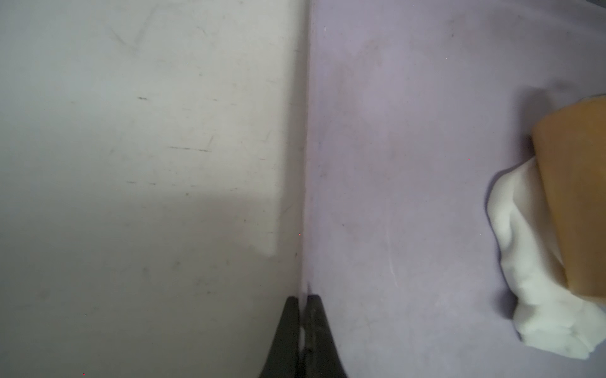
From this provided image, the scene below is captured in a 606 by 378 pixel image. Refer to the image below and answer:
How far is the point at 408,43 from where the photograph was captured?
115mm

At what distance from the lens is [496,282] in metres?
0.11

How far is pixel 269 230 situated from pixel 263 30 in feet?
0.29

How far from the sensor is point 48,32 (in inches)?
3.29

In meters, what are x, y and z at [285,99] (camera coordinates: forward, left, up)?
(0.101, 0.006, 0.038)

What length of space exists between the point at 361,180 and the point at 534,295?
10.6 centimetres

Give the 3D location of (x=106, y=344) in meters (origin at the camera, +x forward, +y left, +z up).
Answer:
(0.081, 0.074, -0.057)

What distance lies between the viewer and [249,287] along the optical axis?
9.5cm

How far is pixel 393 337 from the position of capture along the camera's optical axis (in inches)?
3.99

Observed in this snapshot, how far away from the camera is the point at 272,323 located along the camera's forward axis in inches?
3.77

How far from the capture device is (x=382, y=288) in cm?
10.2

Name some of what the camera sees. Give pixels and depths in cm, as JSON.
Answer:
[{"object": "lilac tray", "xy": [410, 163], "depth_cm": 11.0}]

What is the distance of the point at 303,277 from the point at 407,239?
0.179 feet

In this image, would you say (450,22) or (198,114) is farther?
(450,22)

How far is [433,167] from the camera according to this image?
0.11 meters

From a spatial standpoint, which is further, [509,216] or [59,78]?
[509,216]

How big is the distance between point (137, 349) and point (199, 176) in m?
0.07
